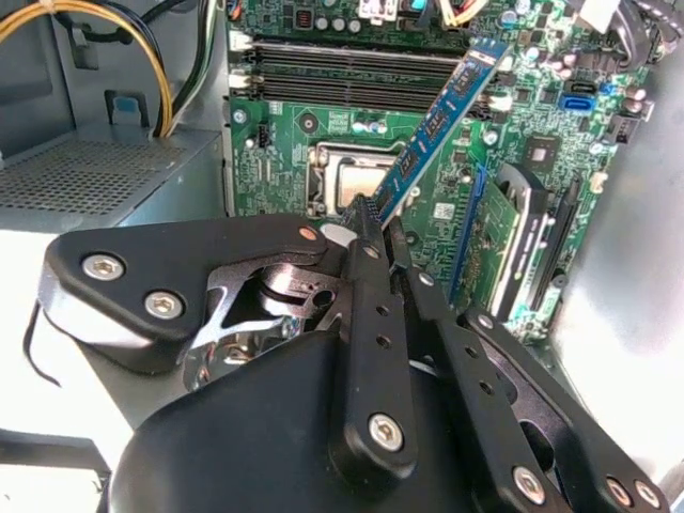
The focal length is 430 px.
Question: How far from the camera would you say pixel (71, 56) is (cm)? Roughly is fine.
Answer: 26 centimeters

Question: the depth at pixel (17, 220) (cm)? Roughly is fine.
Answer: 16 centimeters

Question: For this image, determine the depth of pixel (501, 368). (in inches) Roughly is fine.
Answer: 4 inches

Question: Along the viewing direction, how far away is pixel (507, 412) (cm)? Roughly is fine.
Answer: 8 centimeters

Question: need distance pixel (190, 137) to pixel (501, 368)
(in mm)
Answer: 230 millimeters

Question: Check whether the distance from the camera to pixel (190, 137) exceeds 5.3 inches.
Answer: Yes

